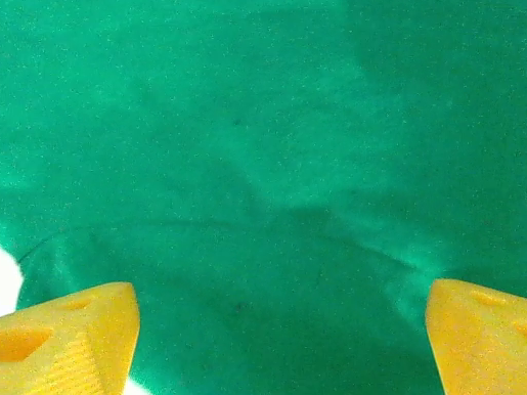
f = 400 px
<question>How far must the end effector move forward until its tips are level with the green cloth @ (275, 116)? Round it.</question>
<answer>0.06 m.</answer>
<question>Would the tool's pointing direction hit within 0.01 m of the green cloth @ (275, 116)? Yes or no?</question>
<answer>No.</answer>
